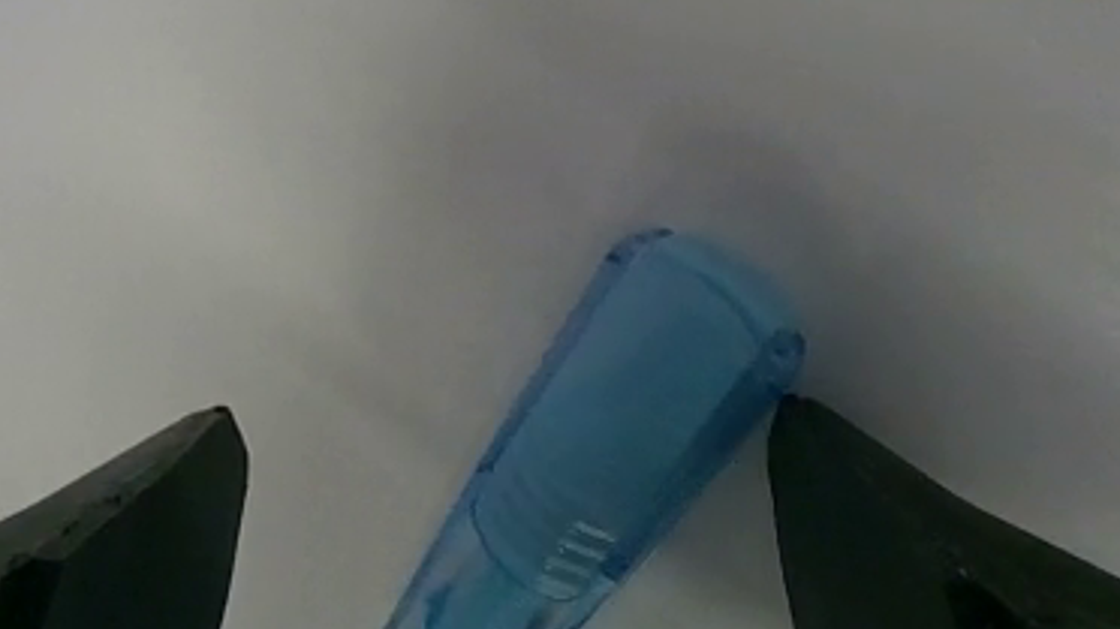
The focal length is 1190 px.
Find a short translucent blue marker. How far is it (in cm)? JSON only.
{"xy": [588, 480], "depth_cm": 14.7}
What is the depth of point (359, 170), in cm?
16.8
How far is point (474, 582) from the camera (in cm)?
16.0
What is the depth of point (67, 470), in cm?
20.2
